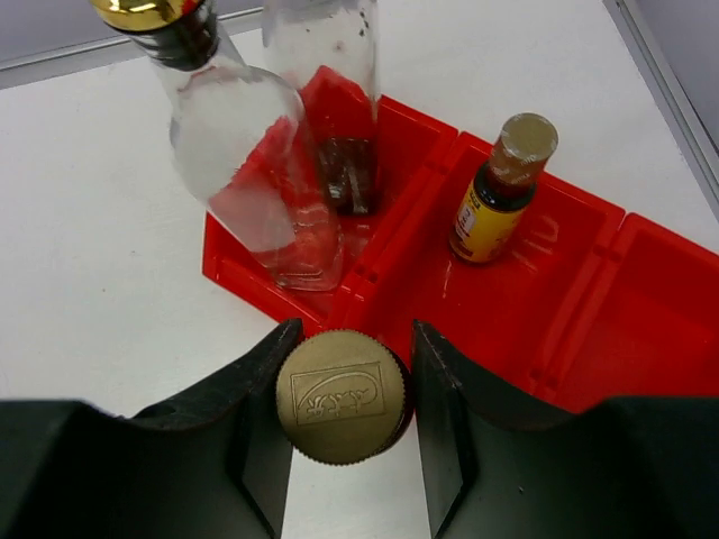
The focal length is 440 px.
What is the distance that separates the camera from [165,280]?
37.0cm

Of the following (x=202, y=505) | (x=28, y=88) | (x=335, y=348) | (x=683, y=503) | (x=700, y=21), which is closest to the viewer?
(x=683, y=503)

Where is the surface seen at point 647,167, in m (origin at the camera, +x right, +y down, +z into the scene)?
(0.244, -0.083, 0.366)

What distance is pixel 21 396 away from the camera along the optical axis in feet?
1.148

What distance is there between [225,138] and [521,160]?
13.7 cm

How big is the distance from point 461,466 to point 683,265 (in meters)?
0.282

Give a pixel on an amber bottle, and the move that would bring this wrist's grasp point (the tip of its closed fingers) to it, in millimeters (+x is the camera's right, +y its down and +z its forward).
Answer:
(339,395), offset (-3, 4, -63)

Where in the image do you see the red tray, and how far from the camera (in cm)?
[562,326], 25.9 cm

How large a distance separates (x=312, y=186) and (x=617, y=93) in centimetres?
31.8

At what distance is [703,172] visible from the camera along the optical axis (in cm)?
38.6

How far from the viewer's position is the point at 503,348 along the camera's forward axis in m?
0.328

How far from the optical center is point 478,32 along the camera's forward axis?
42.2 centimetres

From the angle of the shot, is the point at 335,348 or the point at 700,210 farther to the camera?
the point at 700,210

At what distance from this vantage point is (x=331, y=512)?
308 mm

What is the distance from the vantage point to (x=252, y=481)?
0.263 ft

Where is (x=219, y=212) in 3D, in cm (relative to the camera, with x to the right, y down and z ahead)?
(-6.6, -2.7, 21.5)

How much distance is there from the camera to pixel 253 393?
0.085 meters

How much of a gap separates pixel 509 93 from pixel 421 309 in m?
0.217

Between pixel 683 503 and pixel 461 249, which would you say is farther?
pixel 461 249
